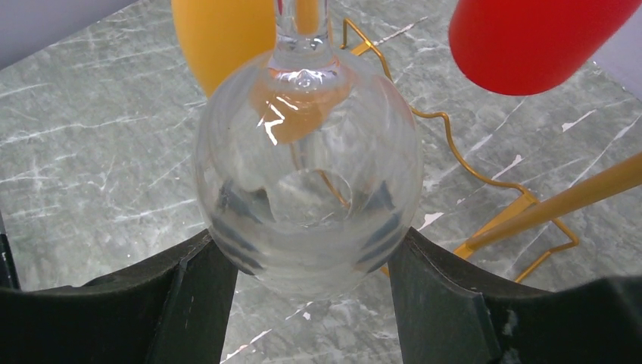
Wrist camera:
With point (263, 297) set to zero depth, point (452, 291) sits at -267 mm.
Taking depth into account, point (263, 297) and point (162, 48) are 366 mm apart.
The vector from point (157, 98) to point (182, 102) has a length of 38 mm.
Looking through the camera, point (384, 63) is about 413 mm away.
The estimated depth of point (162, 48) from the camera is 456 mm.
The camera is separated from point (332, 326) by 322 mm.
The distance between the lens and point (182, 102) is 424 mm.
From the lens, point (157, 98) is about 429 mm away.
